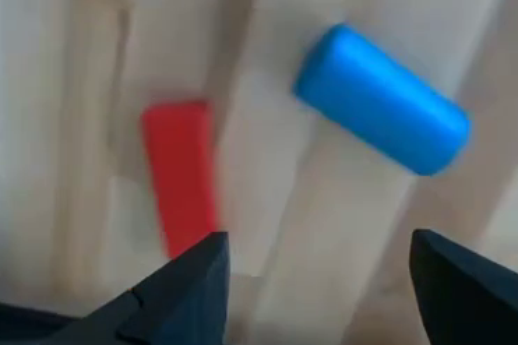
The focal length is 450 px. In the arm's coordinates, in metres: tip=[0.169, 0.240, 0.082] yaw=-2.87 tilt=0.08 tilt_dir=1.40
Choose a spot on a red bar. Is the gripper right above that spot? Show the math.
Red bar: pixel (180, 175)
Going straight down, the gripper lands at: (314, 125)
Offset right in the picture ≈ -0.055 m
Offset up in the picture ≈ -0.020 m
Picture right, in the arm's axes = (cos(yaw), sin(yaw)) = (cos(-2.87), sin(-2.87)) = (-0.963, -0.268)
Picture up, in the arm's axes = (-sin(yaw), cos(yaw)) = (0.268, -0.963)
Move = offset right · picture right + offset up · picture up = -0.055 · (-0.963, -0.268) + (-0.020) · (0.268, -0.963) = (0.048, 0.034) m
Target = tip + move = (0.169, 0.240) + (0.048, 0.034) = (0.217, 0.274) m
Length of the move = √(0.048² + 0.034²) = 0.059 m
Lined up (within 0.02 m)? 0.059 ≥ 0.02, so no
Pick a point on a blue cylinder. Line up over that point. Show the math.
Blue cylinder: pixel (383, 101)
Going straight down, the gripper lands at: (314, 125)
Offset right in the picture ≈ 0.024 m
Offset up in the picture ≈ 0.017 m
Picture right, in the arm's axes = (cos(yaw), sin(yaw)) = (cos(-2.87), sin(-2.87)) = (-0.963, -0.268)
Picture up, in the arm's axes = (-sin(yaw), cos(yaw)) = (0.268, -0.963)
Move = offset right · picture right + offset up · picture up = 0.024 · (-0.963, -0.268) + 0.017 · (0.268, -0.963) = (-0.019, -0.023) m
Target = tip + move = (0.169, 0.240) + (-0.019, -0.023) = (0.150, 0.217) m
Length of the move = √((-0.019)² + (-0.023)²) = 0.030 m
Lined up to begin with (within 0.02 m)? 0.030 ≥ 0.02, so no
